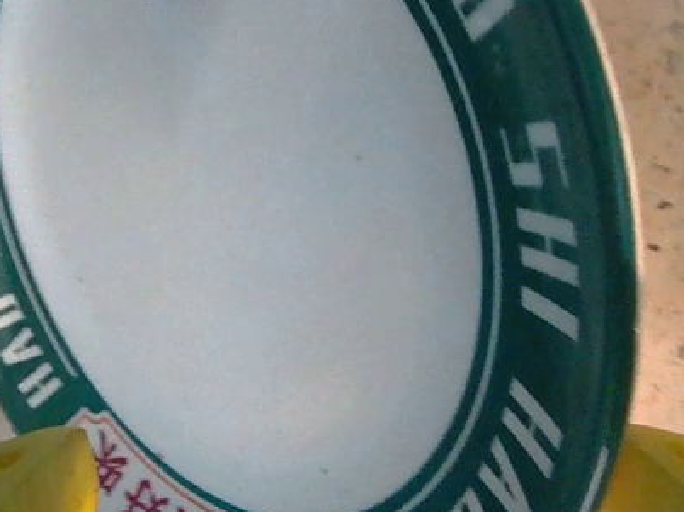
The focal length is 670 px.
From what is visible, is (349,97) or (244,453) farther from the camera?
(244,453)

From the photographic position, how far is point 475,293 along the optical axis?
0.106 meters

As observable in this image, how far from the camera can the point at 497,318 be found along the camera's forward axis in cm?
10.2

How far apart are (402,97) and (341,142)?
1.7cm

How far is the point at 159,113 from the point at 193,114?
11 mm

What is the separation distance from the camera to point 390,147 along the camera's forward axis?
110mm

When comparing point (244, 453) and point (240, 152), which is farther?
point (244, 453)

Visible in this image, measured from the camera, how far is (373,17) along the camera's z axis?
0.337 feet

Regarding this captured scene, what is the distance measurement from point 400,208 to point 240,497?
0.301 ft

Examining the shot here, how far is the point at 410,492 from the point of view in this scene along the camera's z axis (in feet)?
0.421

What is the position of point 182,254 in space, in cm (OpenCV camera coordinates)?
(-3.8, -0.1, 15.8)

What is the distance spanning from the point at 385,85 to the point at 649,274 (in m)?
0.052

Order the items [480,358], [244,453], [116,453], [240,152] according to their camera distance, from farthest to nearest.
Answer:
[116,453] → [244,453] → [240,152] → [480,358]

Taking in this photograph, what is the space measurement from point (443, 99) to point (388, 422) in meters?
0.065

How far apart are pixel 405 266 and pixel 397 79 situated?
0.108ft

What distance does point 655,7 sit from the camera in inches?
3.67

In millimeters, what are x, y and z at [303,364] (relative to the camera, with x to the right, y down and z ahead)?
(-8, 23, 144)

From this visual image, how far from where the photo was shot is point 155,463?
182mm

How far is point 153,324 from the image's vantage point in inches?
6.83

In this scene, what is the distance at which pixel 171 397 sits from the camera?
0.584ft

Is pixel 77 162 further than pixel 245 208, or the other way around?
pixel 77 162

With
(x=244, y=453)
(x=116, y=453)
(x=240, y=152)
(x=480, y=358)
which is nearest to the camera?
(x=480, y=358)

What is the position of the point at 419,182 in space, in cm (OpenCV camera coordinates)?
(1.3, -1.2, 10.9)
